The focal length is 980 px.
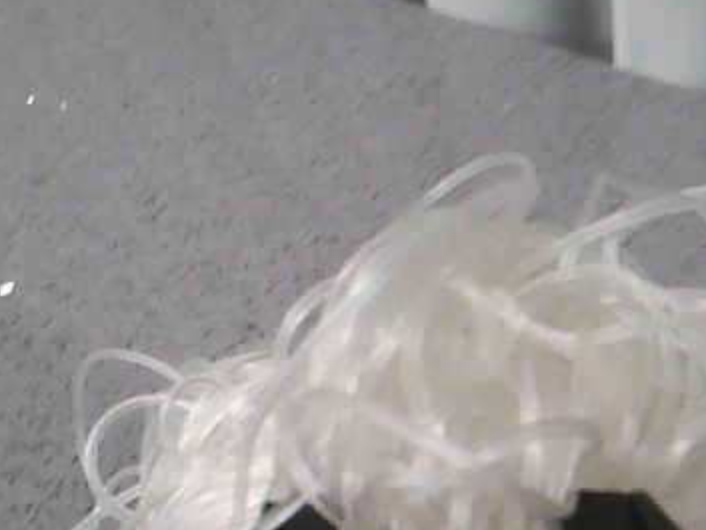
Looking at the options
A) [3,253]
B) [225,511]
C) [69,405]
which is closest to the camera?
[225,511]

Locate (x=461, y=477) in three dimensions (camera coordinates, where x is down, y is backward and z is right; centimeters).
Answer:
(2.3, -10.5, 1.2)

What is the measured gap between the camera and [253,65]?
0.62 meters

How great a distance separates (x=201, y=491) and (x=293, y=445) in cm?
5.0

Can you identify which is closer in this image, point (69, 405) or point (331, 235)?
point (69, 405)

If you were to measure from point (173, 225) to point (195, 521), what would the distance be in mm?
390

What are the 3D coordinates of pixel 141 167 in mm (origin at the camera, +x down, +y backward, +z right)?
(-56, -580, -121)

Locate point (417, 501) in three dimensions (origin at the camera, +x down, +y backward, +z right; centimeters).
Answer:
(2.5, -10.4, 0.7)

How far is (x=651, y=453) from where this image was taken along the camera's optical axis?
123 millimetres

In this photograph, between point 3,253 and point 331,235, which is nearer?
point 331,235

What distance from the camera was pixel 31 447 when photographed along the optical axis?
1.528ft

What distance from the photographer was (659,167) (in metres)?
0.48

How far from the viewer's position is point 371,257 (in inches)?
5.39

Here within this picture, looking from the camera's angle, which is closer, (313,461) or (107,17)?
(313,461)

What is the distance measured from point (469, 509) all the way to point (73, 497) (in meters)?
0.37

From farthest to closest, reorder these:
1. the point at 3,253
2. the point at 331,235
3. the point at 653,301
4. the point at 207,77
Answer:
the point at 207,77, the point at 3,253, the point at 331,235, the point at 653,301

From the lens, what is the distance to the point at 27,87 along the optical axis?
0.66m

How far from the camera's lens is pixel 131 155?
1.935ft

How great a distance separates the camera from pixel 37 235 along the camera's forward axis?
562 millimetres

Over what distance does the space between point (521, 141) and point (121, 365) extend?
0.23m

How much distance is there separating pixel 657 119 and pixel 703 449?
0.40 m

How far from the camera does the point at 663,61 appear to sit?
0.52 m

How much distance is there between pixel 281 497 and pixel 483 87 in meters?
0.47
